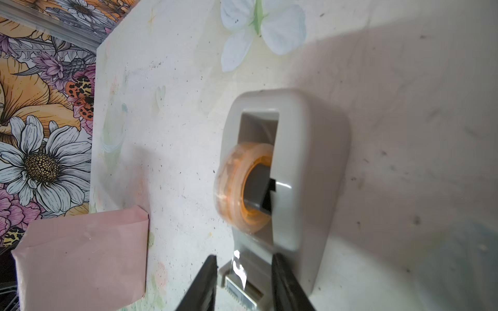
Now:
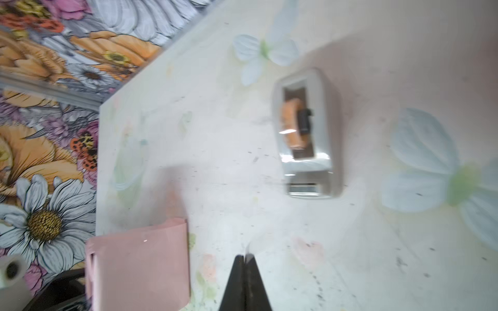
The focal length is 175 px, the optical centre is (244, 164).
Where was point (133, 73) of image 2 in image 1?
[125, 13]
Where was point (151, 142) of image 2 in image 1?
[130, 111]
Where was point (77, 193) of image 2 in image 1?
[74, 141]
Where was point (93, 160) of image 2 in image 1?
[91, 109]
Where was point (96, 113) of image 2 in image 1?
[94, 55]
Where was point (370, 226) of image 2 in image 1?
out of view
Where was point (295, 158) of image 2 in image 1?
[245, 232]
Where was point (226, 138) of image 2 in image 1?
[193, 139]
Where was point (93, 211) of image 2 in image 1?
[90, 161]
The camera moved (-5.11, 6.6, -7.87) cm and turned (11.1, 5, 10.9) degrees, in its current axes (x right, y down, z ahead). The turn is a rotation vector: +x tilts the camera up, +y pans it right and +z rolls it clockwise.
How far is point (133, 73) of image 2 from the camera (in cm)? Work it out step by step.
In image 1: (125, 13)
Lens distortion: small, but non-square pixels can throw off triangulation
Depth by eye ≈ 55.9 cm
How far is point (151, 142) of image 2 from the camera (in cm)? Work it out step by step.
In image 1: (130, 111)
Lens distortion: small
With the camera's turn undone = (130, 111) rotated by (-11.1, -5, -10.9) degrees = (105, 168)
Parallax in x = 105 - 151 = -46 px
Pixels from centre = 105 - 244 = -139 px
Depth = (focal length × move right - pixels from centre × move ahead) / parallax = (175 × (-5.11) - (-139) × (-7.87)) / (-46) = (-894.25 - 1093.93) / (-46) = -1988.18 / (-46) = 43.2 cm
